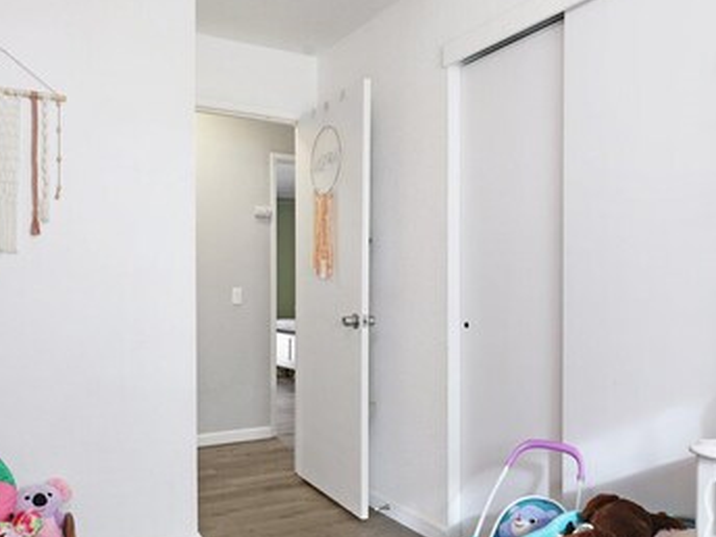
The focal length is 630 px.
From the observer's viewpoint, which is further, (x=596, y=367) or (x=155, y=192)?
(x=155, y=192)

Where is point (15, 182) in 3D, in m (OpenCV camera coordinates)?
(-1.27, -0.32, 2.26)

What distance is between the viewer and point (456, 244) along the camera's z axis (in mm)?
2758

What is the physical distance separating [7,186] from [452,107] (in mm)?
1803

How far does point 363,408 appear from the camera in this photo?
2.97 m

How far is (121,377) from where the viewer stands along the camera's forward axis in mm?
2446

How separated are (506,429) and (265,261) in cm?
258

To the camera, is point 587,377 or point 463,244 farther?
point 463,244

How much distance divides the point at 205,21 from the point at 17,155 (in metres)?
1.30

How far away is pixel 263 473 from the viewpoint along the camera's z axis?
3.73 meters

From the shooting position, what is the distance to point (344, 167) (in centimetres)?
321

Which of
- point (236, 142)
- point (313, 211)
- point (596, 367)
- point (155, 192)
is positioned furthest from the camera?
point (236, 142)

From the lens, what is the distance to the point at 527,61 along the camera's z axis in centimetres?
249

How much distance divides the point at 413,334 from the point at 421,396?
0.95 ft

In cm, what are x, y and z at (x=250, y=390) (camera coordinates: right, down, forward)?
(-80, 90, 458)

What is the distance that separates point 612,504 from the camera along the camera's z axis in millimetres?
1738

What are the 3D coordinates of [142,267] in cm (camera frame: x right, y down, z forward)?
(-88, 0, 251)

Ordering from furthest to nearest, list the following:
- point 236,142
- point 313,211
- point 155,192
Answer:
point 236,142 > point 313,211 > point 155,192

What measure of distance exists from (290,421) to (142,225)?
292 centimetres

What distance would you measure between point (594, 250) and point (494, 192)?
0.58 metres

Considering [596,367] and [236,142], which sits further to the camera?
[236,142]

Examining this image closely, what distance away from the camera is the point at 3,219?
2.23 metres

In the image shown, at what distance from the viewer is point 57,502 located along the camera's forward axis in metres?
2.13
